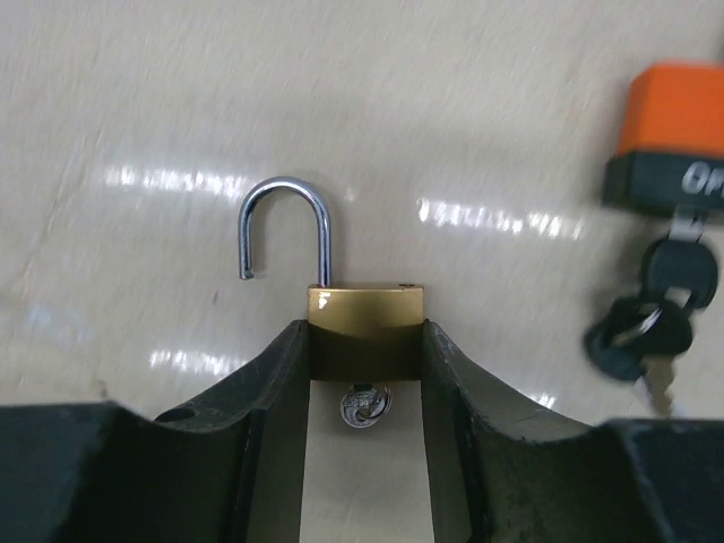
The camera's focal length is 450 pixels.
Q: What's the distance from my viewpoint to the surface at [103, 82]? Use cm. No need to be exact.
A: 14 cm
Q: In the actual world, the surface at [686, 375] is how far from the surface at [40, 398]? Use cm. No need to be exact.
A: 23 cm
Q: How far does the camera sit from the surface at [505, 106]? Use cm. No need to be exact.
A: 14 cm
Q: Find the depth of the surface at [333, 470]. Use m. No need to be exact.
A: 0.16 m
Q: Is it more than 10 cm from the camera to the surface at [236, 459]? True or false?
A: false
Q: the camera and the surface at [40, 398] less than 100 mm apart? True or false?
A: false
